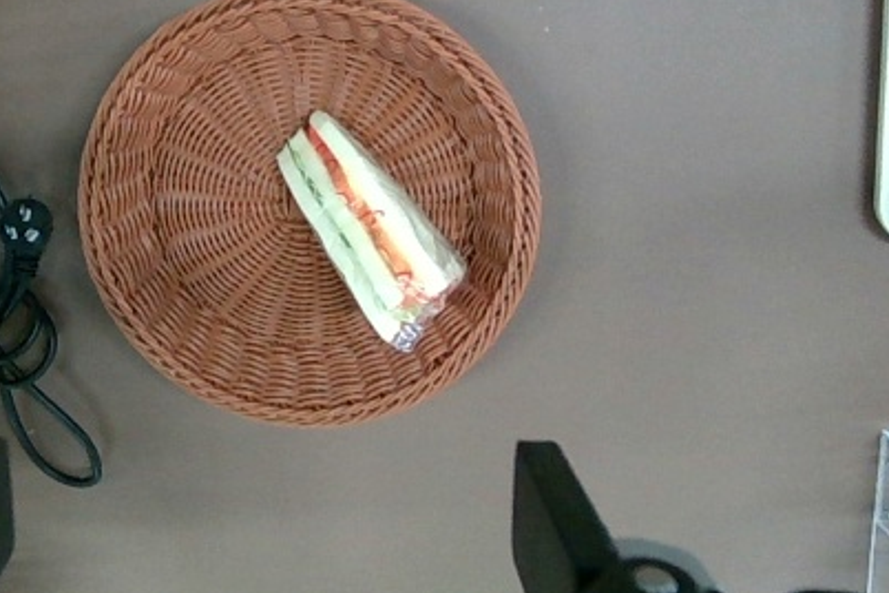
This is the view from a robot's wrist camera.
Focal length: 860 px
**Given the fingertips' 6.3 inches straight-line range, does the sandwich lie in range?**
no

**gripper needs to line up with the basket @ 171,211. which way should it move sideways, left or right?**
left

